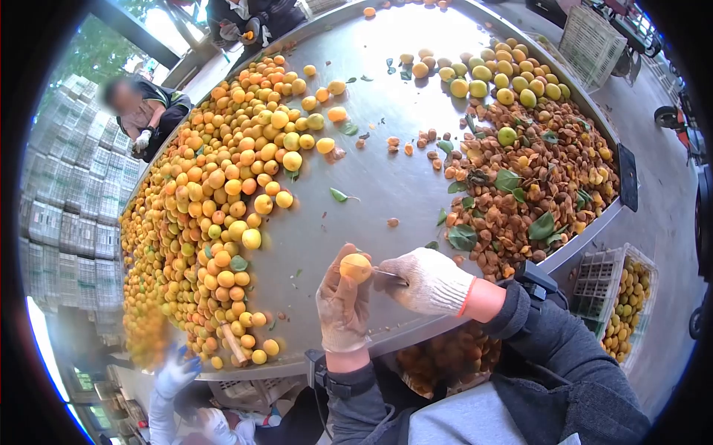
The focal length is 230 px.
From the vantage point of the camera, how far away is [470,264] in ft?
1.25

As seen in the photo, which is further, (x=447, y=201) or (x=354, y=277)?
(x=447, y=201)

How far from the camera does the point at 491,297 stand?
228 mm

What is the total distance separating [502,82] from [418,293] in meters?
0.53

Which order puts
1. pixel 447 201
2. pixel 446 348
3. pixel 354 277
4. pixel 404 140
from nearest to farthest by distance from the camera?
pixel 354 277 < pixel 447 201 < pixel 404 140 < pixel 446 348

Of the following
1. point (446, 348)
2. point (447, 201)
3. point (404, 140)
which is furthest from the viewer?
point (446, 348)

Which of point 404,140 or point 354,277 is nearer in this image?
point 354,277

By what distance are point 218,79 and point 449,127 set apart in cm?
283.1

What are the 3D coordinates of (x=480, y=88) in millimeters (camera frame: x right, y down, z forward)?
(266, -320, 415)

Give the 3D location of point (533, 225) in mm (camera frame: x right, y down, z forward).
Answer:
(301, 1, 332)

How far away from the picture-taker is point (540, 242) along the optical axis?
32.7 cm

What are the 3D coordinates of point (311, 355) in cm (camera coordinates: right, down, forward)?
(-8.9, 20.8, 31.3)

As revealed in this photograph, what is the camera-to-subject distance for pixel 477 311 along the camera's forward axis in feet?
0.77

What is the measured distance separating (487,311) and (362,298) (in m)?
0.17

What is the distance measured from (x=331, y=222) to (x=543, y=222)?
420 millimetres

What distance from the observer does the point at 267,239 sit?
19.89 inches

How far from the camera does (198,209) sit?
1.591 ft

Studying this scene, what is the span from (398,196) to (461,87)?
0.30 m

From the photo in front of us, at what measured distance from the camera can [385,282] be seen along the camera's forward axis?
0.947ft

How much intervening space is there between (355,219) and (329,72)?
460mm

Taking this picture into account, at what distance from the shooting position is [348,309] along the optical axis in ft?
0.87

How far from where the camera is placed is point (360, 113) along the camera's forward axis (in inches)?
19.90
